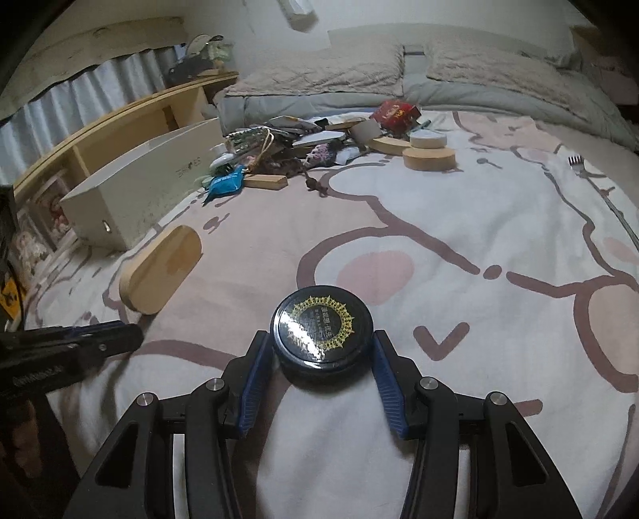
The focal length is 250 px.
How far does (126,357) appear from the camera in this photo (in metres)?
0.128

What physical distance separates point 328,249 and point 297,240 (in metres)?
0.028

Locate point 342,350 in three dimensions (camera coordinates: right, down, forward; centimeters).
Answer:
(0.9, 3.2, 10.2)

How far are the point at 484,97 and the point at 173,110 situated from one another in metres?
1.413

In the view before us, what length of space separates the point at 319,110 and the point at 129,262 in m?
0.763

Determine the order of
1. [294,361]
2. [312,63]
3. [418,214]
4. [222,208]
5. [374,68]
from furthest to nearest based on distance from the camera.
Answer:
[312,63] > [374,68] > [222,208] > [418,214] > [294,361]

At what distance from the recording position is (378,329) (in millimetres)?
113

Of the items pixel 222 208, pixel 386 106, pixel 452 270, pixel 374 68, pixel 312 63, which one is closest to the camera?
pixel 452 270

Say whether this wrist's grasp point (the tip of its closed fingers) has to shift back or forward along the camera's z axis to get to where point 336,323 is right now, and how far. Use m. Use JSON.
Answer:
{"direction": "back", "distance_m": 0.018}

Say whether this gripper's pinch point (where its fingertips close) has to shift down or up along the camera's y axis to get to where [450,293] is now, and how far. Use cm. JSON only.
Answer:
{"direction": "up", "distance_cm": 2.6}

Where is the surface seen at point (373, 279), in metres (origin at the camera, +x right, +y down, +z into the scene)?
(0.030, 0.003, 0.143)

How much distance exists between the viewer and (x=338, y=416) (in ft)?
0.298

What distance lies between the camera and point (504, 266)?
124 mm

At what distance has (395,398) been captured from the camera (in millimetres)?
78

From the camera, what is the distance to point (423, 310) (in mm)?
119

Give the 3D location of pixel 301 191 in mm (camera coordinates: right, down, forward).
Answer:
(-22, -90, 254)

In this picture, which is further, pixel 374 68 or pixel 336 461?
pixel 374 68

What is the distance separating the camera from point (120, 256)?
26.3 cm

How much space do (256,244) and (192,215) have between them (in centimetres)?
15.9

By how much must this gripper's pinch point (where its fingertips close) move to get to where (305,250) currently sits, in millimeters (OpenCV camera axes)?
(-13, -54, 45)

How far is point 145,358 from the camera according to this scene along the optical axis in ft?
0.412

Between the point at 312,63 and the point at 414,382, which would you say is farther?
the point at 312,63

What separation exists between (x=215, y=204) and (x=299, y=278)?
208 millimetres

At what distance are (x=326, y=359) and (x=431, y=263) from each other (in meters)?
0.089

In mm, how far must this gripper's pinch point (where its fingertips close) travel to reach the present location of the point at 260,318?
38

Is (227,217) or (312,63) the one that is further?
(312,63)

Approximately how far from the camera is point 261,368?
9.5cm
